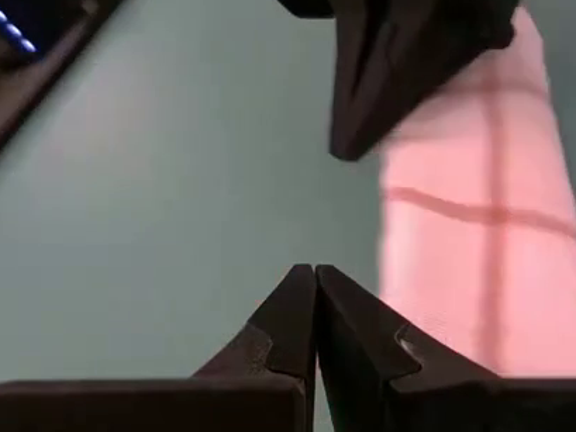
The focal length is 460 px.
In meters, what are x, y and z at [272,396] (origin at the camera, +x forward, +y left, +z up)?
(0.035, 0.001, -0.014)

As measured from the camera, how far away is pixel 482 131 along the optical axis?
181mm

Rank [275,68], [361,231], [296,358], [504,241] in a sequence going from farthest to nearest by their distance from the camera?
[275,68] → [361,231] → [504,241] → [296,358]

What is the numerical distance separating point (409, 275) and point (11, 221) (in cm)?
35.3

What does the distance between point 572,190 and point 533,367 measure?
90mm

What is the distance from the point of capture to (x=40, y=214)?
0.368m

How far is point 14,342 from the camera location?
283mm

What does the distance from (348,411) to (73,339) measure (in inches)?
9.23

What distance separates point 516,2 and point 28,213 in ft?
1.236

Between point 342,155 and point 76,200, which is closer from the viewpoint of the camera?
point 342,155

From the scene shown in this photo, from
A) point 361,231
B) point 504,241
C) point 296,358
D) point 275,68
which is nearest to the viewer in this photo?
point 296,358

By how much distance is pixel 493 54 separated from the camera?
194 millimetres

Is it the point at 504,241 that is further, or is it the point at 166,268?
the point at 166,268

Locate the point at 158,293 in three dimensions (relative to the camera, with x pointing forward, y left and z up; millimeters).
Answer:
(258, 74, -44)

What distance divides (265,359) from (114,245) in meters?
0.265

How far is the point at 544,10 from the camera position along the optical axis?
26.3 centimetres

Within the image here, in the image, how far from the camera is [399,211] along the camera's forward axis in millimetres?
179

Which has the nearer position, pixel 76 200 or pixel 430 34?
pixel 430 34

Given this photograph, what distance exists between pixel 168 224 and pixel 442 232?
0.183 metres

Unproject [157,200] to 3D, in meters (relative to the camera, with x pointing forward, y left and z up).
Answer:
(0.314, 0.092, 0.011)

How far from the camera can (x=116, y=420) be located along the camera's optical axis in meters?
0.036

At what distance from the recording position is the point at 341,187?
9.73 inches

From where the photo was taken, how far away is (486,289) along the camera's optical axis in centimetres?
15.4
